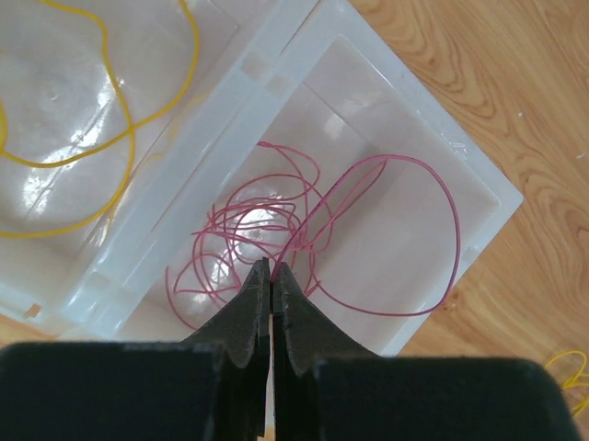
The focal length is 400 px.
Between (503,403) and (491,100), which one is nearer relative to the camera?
(503,403)

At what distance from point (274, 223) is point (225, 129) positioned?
103 mm

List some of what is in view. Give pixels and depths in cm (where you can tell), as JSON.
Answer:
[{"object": "pink cable", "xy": [264, 221]}, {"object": "white tray", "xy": [283, 55], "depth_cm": 12.8}]

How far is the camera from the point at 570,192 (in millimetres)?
290

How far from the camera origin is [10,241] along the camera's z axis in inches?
6.90

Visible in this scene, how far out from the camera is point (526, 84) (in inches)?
9.99

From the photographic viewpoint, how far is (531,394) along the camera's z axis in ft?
0.107

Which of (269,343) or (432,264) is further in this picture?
(432,264)

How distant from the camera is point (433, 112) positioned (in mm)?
149

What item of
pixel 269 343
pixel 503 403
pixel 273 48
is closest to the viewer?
pixel 503 403

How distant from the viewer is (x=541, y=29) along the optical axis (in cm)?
24.6

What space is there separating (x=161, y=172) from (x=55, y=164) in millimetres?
92

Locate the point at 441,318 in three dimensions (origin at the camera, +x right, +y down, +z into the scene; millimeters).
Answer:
(105, 70, 289)

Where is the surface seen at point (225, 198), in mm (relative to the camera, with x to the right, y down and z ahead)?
(-37, -12, 213)

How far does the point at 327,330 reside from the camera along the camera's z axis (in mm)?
85

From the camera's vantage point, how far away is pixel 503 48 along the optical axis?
0.792ft

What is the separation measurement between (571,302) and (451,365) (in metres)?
0.361

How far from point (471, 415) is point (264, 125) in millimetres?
114
